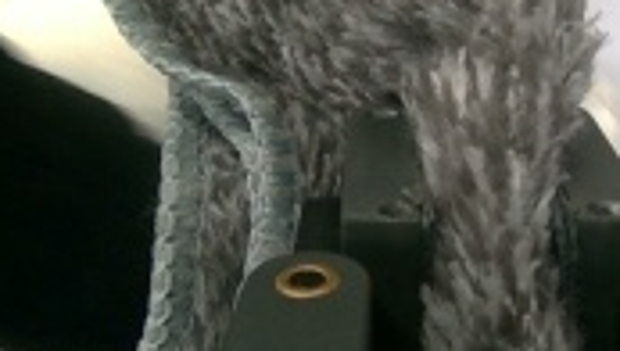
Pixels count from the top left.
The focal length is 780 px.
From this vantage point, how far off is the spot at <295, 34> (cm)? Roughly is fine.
12 centimetres.
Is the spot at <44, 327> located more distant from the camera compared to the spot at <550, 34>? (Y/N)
Y.
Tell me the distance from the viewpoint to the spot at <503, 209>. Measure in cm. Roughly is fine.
8 centimetres.
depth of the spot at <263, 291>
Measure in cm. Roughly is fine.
7 centimetres.
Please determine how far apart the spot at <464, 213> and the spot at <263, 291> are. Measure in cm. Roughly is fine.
2 centimetres.
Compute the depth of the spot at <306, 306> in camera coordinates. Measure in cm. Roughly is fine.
7 centimetres.
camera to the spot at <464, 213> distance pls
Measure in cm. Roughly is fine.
8 centimetres.
